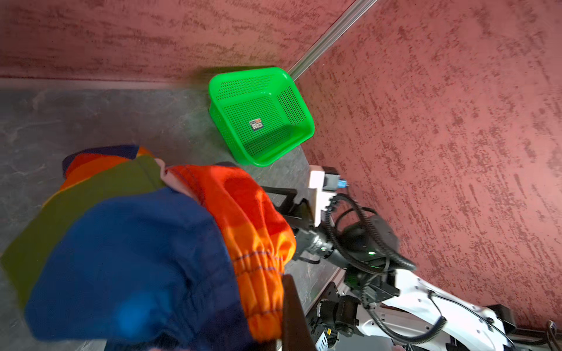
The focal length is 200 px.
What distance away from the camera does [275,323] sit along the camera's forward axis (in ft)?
0.22

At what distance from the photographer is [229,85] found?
1.916 feet

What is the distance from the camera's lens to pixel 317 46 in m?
0.72

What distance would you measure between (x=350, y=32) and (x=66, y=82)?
0.77 m

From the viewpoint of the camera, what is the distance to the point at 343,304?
555mm

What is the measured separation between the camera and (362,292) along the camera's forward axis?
33.1cm

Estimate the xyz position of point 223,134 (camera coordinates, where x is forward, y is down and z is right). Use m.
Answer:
(0.579, -0.107, -0.163)

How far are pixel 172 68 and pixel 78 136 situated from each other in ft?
0.84

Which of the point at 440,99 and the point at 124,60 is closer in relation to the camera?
the point at 124,60

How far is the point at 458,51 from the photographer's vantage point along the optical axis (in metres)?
0.51

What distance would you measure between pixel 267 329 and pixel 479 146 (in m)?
0.72

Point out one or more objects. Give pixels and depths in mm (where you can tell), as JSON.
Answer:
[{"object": "rainbow-striped shorts", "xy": [136, 243]}, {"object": "worktop", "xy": [91, 115], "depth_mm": 410}, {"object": "green perforated basket", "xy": [292, 103], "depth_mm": 770}]

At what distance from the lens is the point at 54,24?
31.7 cm

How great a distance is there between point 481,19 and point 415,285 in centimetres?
59.3

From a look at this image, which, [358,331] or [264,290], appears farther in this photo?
[358,331]

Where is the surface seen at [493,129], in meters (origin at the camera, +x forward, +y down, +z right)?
(0.502, -0.107, 0.546)

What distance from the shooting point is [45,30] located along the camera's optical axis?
0.32m

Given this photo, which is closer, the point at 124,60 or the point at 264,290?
the point at 264,290
